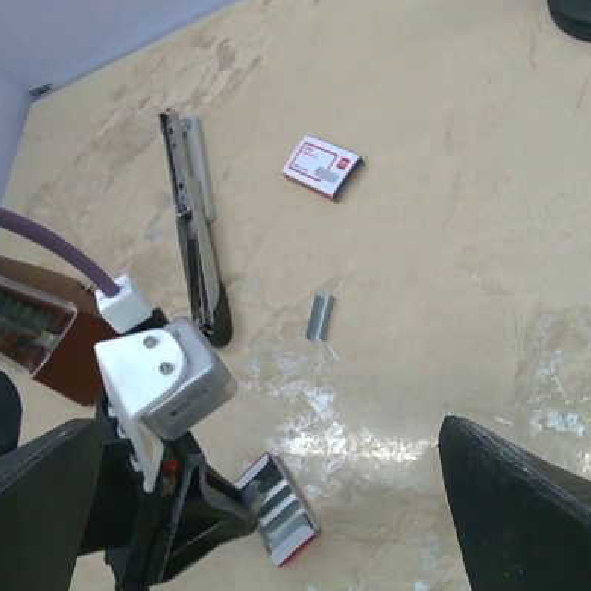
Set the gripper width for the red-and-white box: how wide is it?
4.2 centimetres or so.

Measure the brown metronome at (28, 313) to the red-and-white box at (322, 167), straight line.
I'd say 28.0 centimetres.

